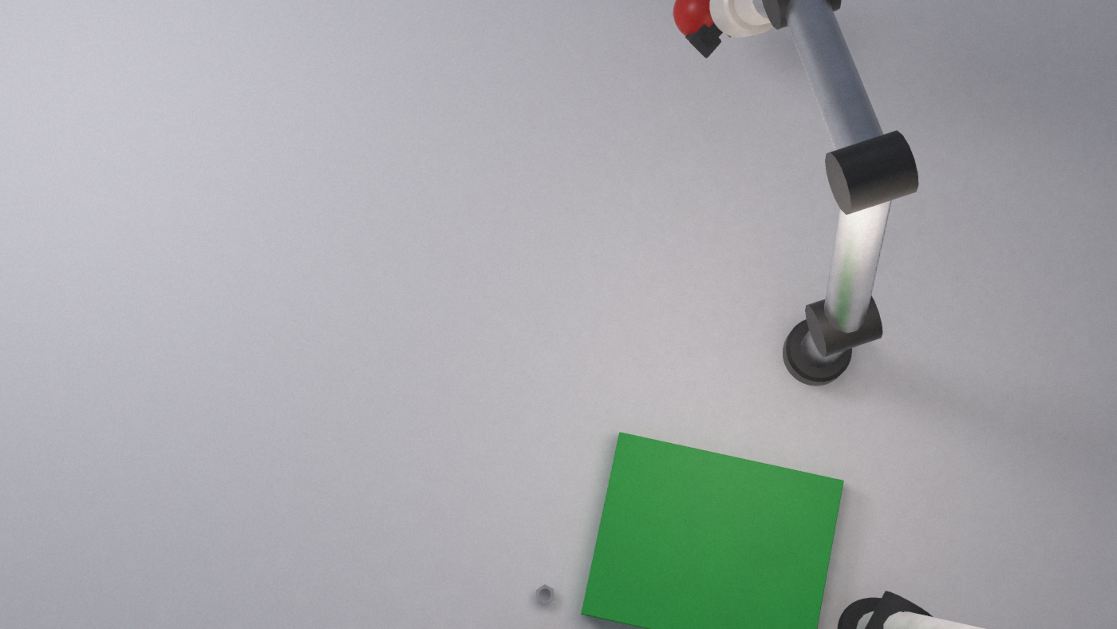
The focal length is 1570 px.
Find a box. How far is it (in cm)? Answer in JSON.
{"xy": [710, 541], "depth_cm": 170.8}
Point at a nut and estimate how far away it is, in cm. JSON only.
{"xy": [545, 601], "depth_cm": 170.8}
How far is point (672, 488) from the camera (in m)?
1.719
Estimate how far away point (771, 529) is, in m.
1.710
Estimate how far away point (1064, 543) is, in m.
1.731
